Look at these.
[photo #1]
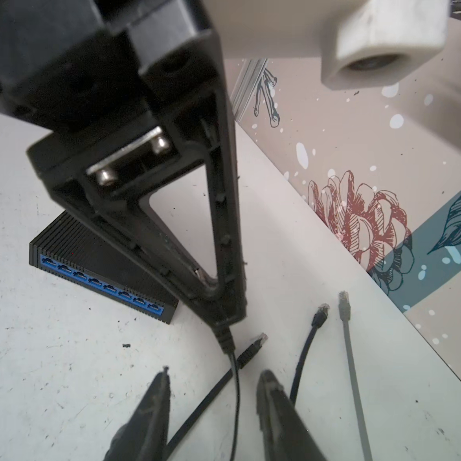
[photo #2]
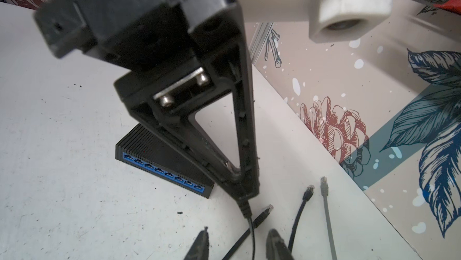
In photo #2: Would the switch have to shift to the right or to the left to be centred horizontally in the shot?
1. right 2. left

1

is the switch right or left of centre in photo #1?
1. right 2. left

2

